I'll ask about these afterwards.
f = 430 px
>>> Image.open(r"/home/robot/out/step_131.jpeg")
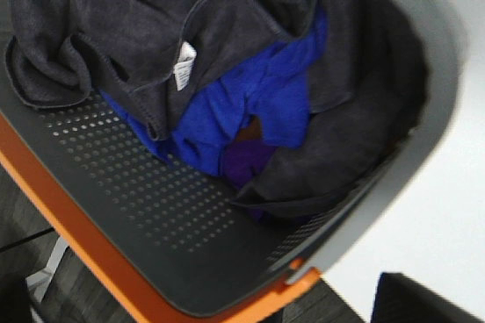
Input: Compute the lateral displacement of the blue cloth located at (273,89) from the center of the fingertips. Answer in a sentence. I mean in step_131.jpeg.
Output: The left-right offset of the blue cloth located at (273,89) with respect to the end effector is 5.9 cm right.
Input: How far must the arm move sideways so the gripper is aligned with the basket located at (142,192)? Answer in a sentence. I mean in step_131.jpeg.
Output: I need to move sideways to line up with the basket located at (142,192), and the move is 4.9 cm left.
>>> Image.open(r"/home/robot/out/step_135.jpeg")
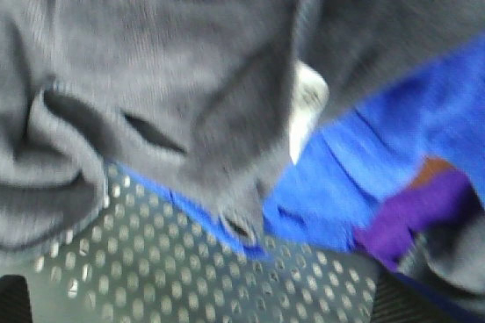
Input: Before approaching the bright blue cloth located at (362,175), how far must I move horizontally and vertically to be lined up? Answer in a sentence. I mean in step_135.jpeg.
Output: Pointing the fingers straight at the bright blue cloth located at (362,175) calls for a shift of 7.3 cm right and 1.0 cm up.
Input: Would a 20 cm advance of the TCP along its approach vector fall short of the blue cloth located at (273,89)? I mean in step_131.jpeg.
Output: yes
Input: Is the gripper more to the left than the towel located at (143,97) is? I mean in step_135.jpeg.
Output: no
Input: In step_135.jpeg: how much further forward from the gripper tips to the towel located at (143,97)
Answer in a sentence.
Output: Along where the gripper points, the separation between its tips and the towel located at (143,97) is 10.2 cm.
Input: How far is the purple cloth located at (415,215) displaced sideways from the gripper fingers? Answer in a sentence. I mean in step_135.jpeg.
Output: The left/right displacement of the purple cloth located at (415,215) relative to the tool tip is 11.3 cm right.
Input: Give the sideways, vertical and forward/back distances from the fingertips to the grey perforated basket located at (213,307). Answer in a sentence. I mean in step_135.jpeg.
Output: The fingertips will meet the grey perforated basket located at (213,307) after a gripper-frame move of 0.7 cm right, 6.1 cm down and 8.4 cm forward.
